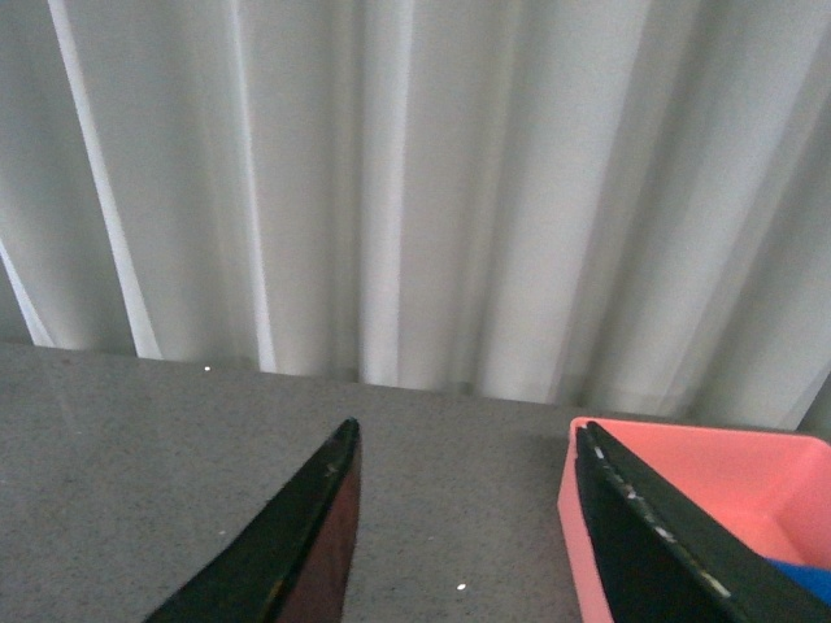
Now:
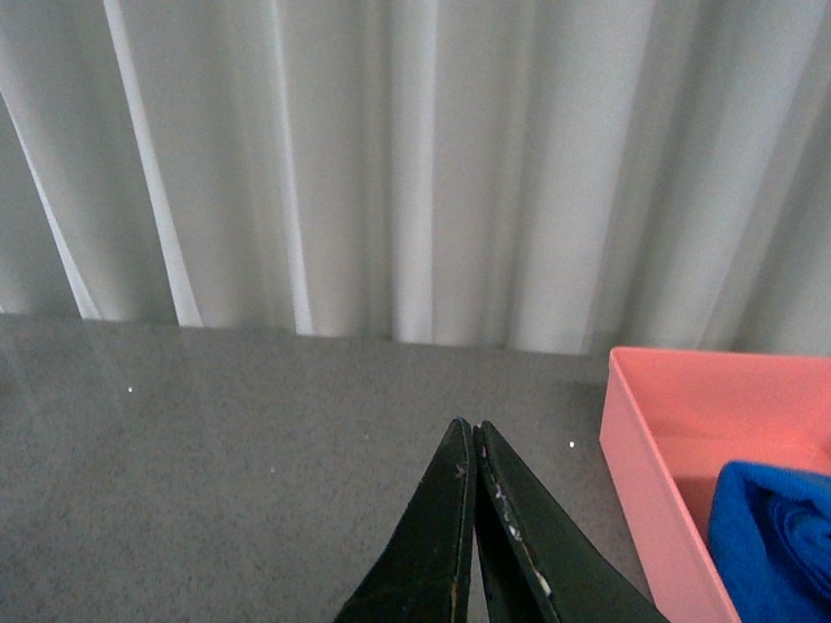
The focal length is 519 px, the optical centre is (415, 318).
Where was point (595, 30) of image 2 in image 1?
[570, 93]
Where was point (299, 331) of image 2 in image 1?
[262, 369]
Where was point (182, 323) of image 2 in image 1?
[140, 355]
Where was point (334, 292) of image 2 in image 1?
[298, 331]
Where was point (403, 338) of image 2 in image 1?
[368, 381]
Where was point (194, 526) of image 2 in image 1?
[136, 598]
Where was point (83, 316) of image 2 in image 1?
[36, 343]
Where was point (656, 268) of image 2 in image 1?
[624, 321]
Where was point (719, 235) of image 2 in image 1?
[687, 298]
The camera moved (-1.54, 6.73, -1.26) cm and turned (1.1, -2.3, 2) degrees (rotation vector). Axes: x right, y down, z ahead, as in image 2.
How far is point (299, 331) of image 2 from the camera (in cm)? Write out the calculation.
Same point in image 1: (262, 369)
Lens distortion: small
Without the rotation = (262, 369) rotated by (-1.1, 2.3, -2) degrees = (286, 383)
Shift in y = 383 − 331 = 52 px
Pixels from centre = 383 − 318 = 65 px
Depth = (focal length × move down − pixels from centre × move ahead) ÷ shift = (519 × 6.73 − 65 × (-1.26)) ÷ 52 = (3492.87 − (-81.9)) ÷ 52 = 3574.77 ÷ 52 = 68.7 cm
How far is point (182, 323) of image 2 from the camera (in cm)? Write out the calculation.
Same point in image 1: (140, 355)
Lens distortion: small
Without the rotation = (140, 355) rotated by (-1.1, 2.3, -2) degrees = (167, 373)
Shift in y = 373 − 323 = 50 px
Pixels from centre = 373 − 318 = 55 px
Depth = (focal length × move down − pixels from centre × move ahead) ÷ shift = (519 × 6.73 − 55 × (-1.26)) ÷ 50 = (3492.87 − (-69.3)) ÷ 50 = 3562.17 ÷ 50 = 71.2 cm
